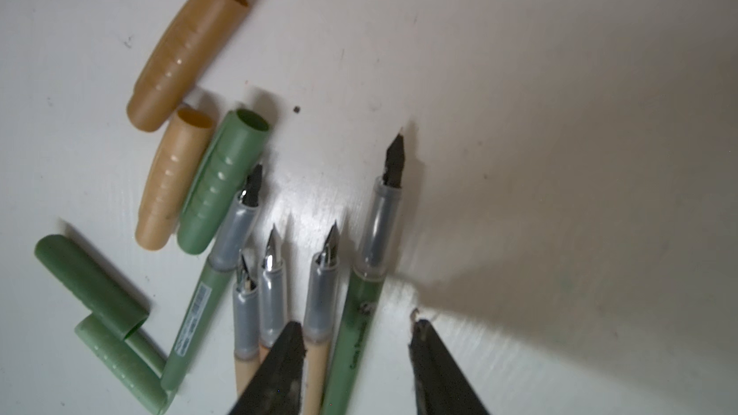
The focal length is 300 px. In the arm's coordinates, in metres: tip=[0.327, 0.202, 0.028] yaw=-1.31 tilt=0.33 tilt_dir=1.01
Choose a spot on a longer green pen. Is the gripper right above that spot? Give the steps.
Longer green pen: at (368, 272)
Where the gripper would land: (360, 317)
Gap right in the image ≈ 0.002 m
Gap up in the image ≈ 0.016 m
Image right, in the arm's axes = (cos(yaw), sin(yaw)) = (cos(-1.31), sin(-1.31)) = (0.258, -0.966)
Image up, in the arm's axes = (-sin(yaw), cos(yaw)) = (0.966, 0.258)
Move = gap right × image right + gap up × image up = 0.002 × (0.258, -0.966) + 0.016 × (0.966, 0.258) = (0.016, 0.002) m
Goal = tip + move = (0.327, 0.202) + (0.016, 0.002) = (0.343, 0.204) m
Length of the move = √(0.016² + 0.002²) = 0.016 m
Lined up (within 0.02 m)? 0.016 < 0.02, so yes
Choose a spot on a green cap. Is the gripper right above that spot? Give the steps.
Green cap: at (236, 147)
Where the gripper would land: (360, 317)
Gap right in the image ≈ -0.040 m
Gap up in the image ≈ 0.054 m
Image right, in the arm's axes = (cos(yaw), sin(yaw)) = (cos(-1.31), sin(-1.31)) = (0.258, -0.966)
Image up, in the arm's axes = (-sin(yaw), cos(yaw)) = (0.966, 0.258)
Move = gap right × image right + gap up × image up = -0.040 × (0.258, -0.966) + 0.054 × (0.966, 0.258) = (0.042, 0.053) m
Goal = tip + move = (0.327, 0.202) + (0.042, 0.053) = (0.369, 0.255) m
Length of the move = √(0.042² + 0.053²) = 0.068 m
Lined up (within 0.02 m)? 0.068 ≥ 0.02, so no
